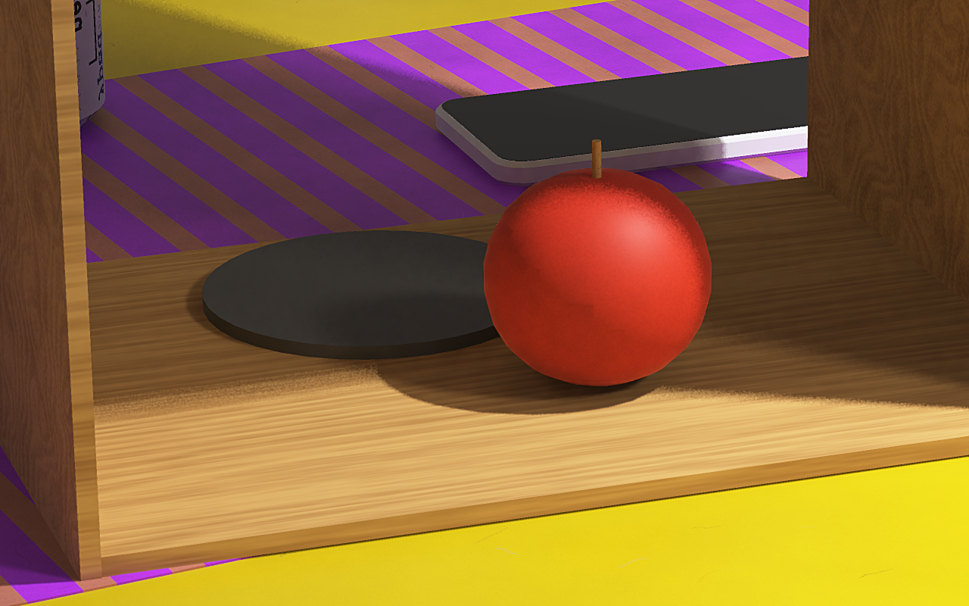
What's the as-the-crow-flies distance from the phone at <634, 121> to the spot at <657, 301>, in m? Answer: 0.25
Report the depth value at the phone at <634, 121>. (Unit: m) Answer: 1.39
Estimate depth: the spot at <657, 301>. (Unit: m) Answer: 1.15
